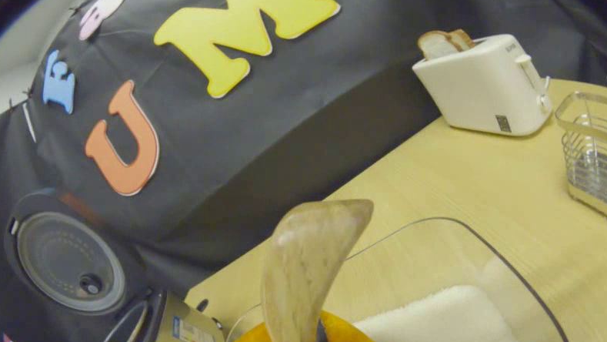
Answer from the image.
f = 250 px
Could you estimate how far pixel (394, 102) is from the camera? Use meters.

Approximately 0.51 meters.

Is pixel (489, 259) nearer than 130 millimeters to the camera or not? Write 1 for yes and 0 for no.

0

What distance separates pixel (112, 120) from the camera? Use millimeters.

Depth: 582 millimeters.

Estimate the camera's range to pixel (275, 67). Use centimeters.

The depth is 50 centimeters.

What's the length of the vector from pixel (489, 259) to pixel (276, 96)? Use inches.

Just about 20 inches.

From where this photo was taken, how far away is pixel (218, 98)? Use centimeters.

Roughly 54 centimeters from the viewpoint.

